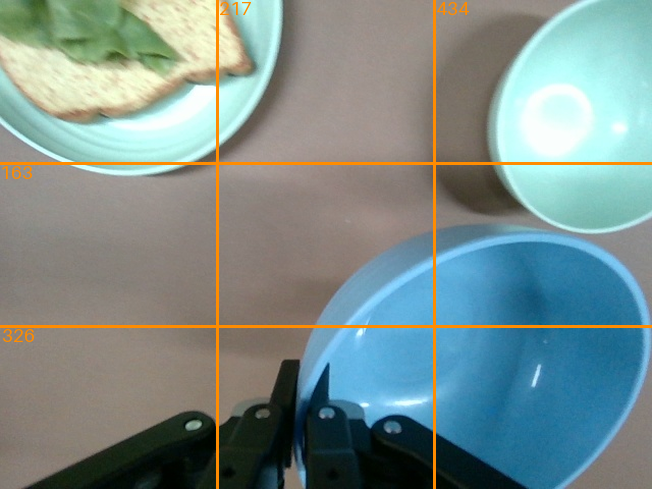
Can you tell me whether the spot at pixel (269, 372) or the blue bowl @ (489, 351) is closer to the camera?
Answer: It looks like the blue bowl @ (489, 351) is nearer.
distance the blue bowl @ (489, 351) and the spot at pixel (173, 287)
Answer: Approximately 22.4 cm.
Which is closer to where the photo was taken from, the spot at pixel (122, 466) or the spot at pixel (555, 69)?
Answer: Closer: the spot at pixel (122, 466)
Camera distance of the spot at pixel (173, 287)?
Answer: About 29.8 cm from the camera.
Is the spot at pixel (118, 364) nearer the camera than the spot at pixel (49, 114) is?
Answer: No
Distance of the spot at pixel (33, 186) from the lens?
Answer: The depth is 27.4 cm.
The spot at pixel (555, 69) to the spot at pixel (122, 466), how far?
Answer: 31.3 cm or so.
